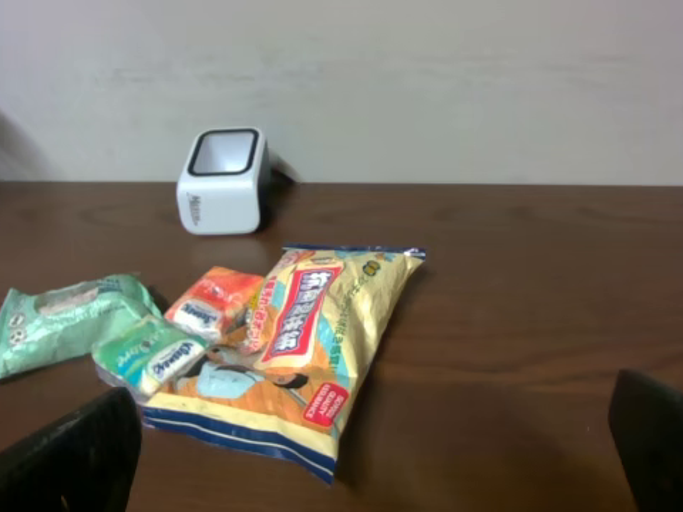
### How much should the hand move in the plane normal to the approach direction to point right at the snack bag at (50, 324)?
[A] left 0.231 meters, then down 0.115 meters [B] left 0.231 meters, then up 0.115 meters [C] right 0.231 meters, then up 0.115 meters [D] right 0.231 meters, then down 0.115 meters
A

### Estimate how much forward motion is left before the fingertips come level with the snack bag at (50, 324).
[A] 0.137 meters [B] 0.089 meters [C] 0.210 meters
C

